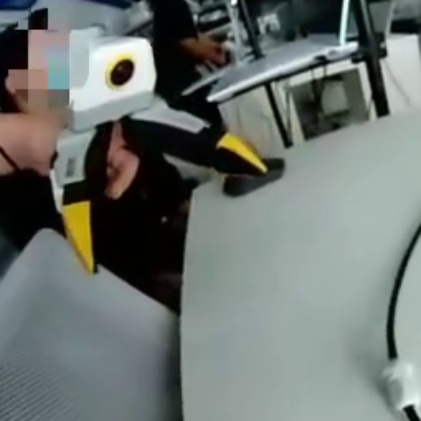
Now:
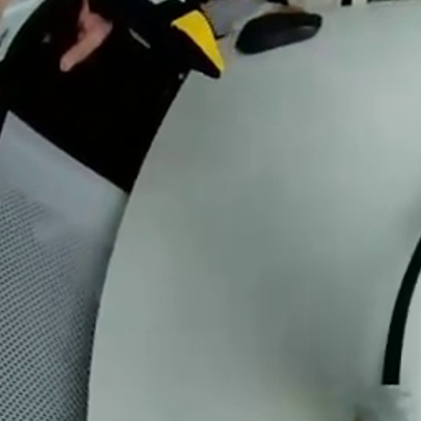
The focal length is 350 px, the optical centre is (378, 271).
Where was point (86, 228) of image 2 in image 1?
[145, 336]
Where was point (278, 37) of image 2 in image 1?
[253, 183]
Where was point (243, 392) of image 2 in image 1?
[314, 399]
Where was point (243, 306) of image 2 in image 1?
[299, 353]
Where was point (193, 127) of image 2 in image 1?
[215, 256]
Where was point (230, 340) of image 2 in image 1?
[296, 374]
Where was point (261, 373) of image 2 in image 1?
[323, 385]
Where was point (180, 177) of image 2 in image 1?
[220, 290]
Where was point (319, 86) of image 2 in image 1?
[301, 214]
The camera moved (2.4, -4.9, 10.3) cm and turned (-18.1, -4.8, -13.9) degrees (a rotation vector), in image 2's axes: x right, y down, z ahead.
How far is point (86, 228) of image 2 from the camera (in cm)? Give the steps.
In image 1: (145, 336)
Lens distortion: too large to triangulate
Estimated depth ~ 19.7 cm
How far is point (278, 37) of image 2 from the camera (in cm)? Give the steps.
In image 1: (253, 183)
Lens distortion: too large to triangulate
Estimated depth ~ 30.0 cm
